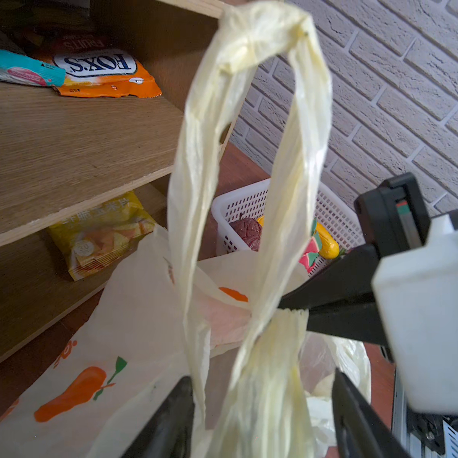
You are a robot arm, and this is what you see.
Q: For the longest reach from an image edge to the orange packet at (102, 69), should the arm enter from the left or right edge?
A: right
B: left
A: A
Q: Which direction, left or right, would you tug the orange packet at (102, 69) to get it farther from the middle of the image?
A: right
B: left
A: B
Q: Is the right half of the image free of the yellow chip bag at (94, 237)?
A: yes
B: no
A: A
